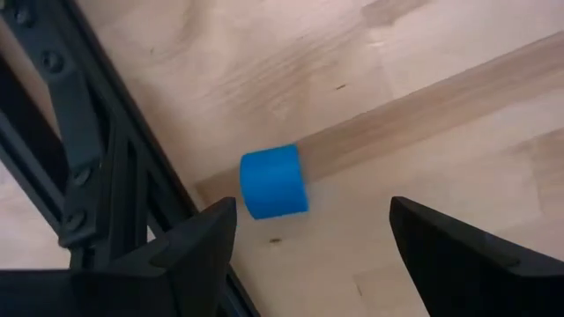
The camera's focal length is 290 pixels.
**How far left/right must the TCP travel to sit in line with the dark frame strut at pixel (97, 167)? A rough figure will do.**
4 inches to the left.

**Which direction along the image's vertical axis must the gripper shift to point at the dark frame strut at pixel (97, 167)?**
Up.

